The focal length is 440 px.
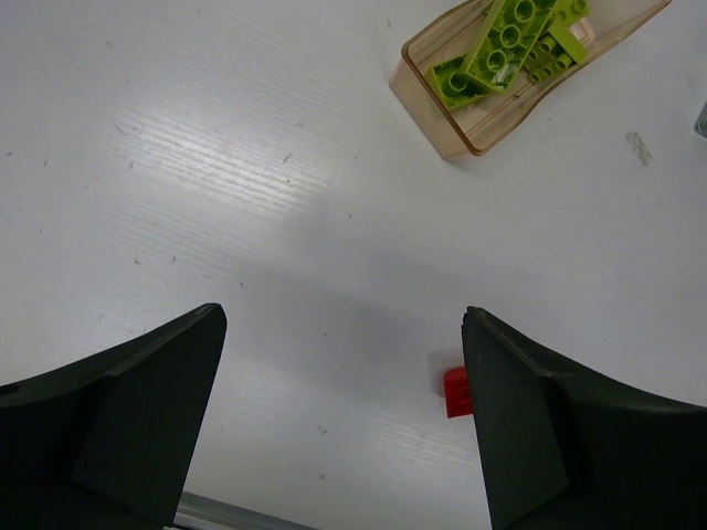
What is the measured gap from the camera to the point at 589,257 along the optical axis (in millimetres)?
349

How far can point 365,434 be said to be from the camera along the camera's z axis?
1.141 ft

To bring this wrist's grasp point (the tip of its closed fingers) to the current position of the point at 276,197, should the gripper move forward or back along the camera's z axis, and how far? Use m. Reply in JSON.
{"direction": "forward", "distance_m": 0.167}

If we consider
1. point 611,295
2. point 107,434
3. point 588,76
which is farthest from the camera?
point 611,295

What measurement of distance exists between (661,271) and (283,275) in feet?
1.02

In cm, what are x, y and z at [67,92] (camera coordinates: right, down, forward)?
(-19.5, -12.1, 29.3)

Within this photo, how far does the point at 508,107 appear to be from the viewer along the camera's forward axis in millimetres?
327

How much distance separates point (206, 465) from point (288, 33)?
0.33m

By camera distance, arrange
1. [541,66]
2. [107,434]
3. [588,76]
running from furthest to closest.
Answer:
[588,76] > [541,66] > [107,434]

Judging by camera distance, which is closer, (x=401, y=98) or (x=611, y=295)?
(x=401, y=98)

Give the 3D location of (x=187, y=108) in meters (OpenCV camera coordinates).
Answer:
(-0.117, -0.113, 0.303)

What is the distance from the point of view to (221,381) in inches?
12.98

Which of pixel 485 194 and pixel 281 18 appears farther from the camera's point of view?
pixel 485 194

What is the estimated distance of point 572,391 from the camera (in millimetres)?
75

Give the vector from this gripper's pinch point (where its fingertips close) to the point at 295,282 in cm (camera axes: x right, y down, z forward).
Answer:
(-3.7, -0.7, 17.7)

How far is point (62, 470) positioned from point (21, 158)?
307 mm

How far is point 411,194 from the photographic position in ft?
1.07

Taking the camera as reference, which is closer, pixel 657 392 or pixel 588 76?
pixel 588 76

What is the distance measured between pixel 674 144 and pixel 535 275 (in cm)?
15.4

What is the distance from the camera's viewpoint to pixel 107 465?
84 millimetres

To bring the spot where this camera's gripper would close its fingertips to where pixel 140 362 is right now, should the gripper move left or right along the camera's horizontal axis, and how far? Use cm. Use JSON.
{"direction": "left", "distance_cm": 4.1}

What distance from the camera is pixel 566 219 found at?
0.34 meters

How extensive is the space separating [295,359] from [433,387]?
11.3 centimetres

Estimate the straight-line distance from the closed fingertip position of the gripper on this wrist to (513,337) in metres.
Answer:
0.06

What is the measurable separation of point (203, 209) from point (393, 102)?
6.25 inches

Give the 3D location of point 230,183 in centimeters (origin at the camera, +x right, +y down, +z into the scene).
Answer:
(-8.9, -6.1, 31.2)

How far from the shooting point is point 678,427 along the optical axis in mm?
45
